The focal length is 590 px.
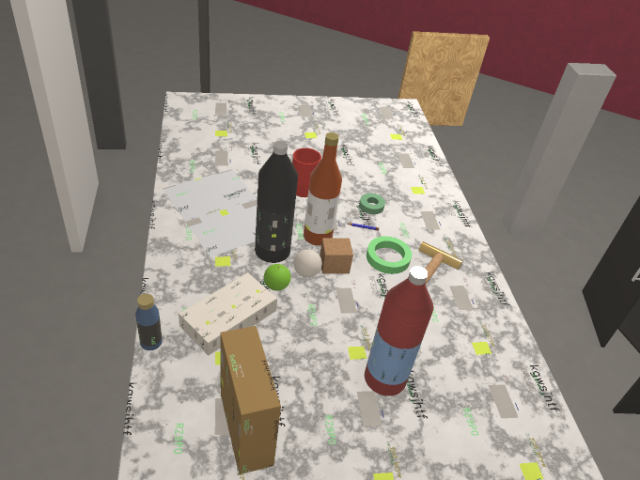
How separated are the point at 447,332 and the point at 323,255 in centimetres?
33.3

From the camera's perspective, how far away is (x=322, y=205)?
1.392 meters

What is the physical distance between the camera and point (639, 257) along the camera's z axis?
7.430 ft

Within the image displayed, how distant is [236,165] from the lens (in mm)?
1693

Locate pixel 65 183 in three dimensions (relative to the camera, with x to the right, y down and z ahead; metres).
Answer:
(-0.997, -0.221, 2.277)

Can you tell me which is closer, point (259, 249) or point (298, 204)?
point (259, 249)

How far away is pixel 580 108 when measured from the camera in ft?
8.131

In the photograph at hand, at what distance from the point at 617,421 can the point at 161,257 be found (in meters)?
1.810

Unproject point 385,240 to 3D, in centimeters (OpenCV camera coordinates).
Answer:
(16.7, 0.0, 148.9)

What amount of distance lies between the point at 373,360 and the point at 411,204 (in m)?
0.627

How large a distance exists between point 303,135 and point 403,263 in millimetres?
623

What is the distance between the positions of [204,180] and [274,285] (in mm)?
461

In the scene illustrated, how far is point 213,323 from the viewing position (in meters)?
1.208

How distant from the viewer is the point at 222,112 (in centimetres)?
189.9

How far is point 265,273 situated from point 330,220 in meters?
0.220

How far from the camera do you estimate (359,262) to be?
1.453 metres

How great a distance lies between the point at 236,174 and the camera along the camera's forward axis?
1663 mm

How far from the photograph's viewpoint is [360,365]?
1225 millimetres

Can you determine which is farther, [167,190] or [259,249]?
[167,190]

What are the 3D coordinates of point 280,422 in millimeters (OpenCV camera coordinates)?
(-75, 345, 1109)
